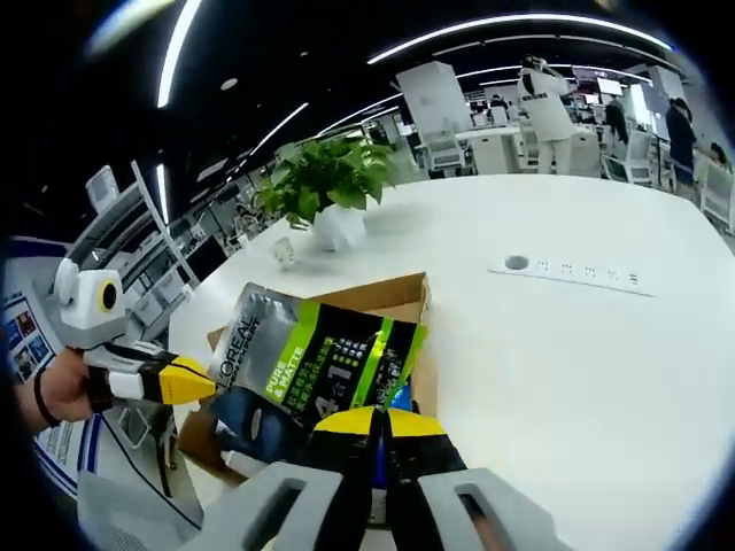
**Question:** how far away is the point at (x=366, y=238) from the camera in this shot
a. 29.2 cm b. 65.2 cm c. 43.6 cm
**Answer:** b. 65.2 cm

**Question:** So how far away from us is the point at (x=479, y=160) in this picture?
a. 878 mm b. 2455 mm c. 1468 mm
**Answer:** b. 2455 mm

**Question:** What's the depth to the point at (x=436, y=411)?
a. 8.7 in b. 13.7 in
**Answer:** a. 8.7 in

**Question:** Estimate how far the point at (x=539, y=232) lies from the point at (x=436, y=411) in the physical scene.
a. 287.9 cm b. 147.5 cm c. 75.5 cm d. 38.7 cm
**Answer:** d. 38.7 cm

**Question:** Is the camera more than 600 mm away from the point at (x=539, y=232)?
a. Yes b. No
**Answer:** b. No

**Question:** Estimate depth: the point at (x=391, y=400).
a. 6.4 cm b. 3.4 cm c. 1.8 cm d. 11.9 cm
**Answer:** d. 11.9 cm

